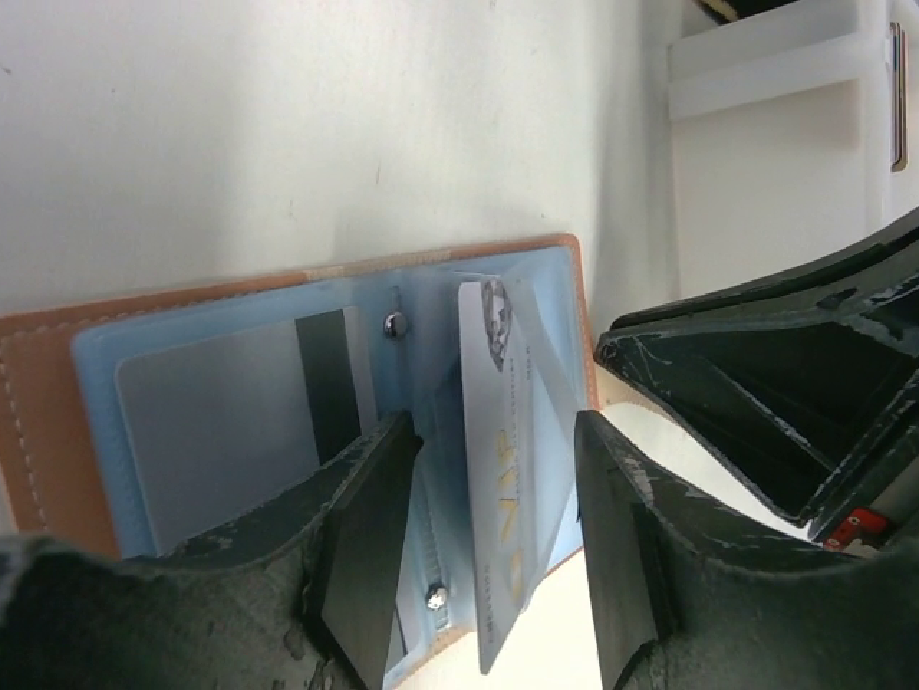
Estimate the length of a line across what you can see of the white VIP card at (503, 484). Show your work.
Actual size: about 9.2 cm
Edge pixels: (491, 279), (512, 625)
Size in pixels = sqrt((512 - 491)^2 + (625 - 279)^2) = 347 px
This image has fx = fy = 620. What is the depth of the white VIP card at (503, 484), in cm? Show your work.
Distance from the camera = focal length * actual size / size in pixels = 620 * 9.2 / 347 = 16.4 cm
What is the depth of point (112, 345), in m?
0.11
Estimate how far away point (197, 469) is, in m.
0.12
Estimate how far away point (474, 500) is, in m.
0.15
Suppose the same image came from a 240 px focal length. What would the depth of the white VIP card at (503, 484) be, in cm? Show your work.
Distance from the camera = focal length * actual size / size in pixels = 240 * 9.2 / 347 = 6.4 cm
